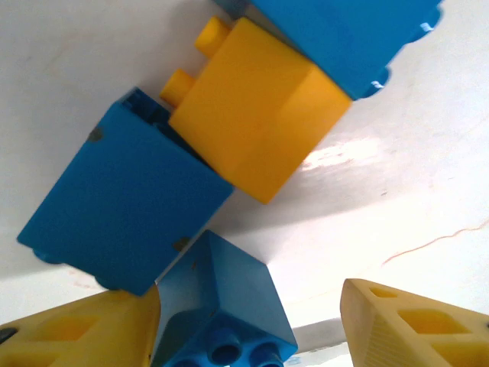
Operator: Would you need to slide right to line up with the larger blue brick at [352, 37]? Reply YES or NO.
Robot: YES
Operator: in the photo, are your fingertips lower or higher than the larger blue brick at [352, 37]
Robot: lower
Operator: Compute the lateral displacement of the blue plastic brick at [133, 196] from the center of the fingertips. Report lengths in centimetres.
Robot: left: 2.6cm
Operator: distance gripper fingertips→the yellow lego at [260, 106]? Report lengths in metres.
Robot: about 0.059m
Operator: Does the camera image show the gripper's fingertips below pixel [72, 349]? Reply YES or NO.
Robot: NO
